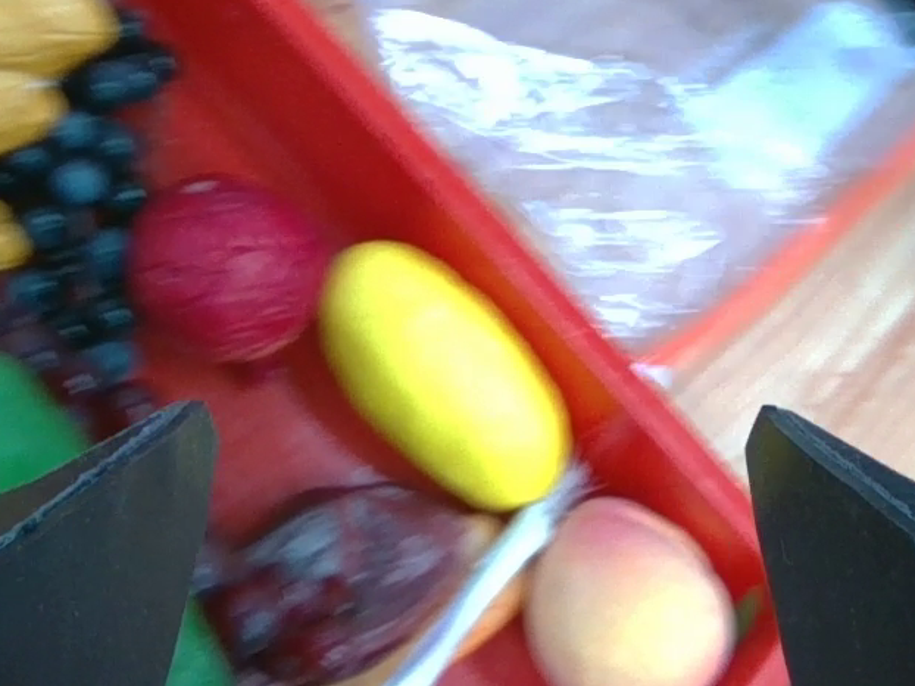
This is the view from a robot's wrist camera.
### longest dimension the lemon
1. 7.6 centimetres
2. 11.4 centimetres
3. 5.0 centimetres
2. 11.4 centimetres

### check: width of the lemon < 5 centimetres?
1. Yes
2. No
2. No

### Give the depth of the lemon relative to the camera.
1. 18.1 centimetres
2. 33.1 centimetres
2. 33.1 centimetres

